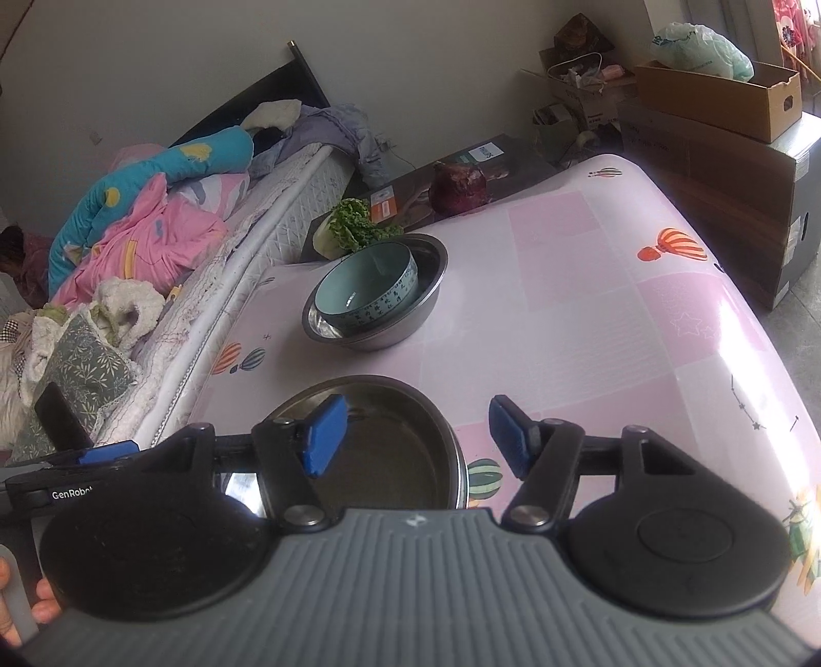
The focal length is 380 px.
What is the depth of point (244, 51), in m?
1.424
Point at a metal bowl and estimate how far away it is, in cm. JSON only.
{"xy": [429, 251], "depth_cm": 41.5}
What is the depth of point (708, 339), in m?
0.227
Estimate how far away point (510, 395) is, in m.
0.284
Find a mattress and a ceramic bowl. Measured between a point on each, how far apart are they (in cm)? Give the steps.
Mattress: at (272, 221), depth ≈ 92.8 cm
Ceramic bowl: at (374, 281), depth ≈ 42.8 cm
Offset in the image plane ≈ 38.7 cm
Depth offset = 92.8 - 42.8 = 50.0 cm
Distance = √(offset in the image plane² + depth offset²) = √(38.7² + 50.0²) = 63.2 cm
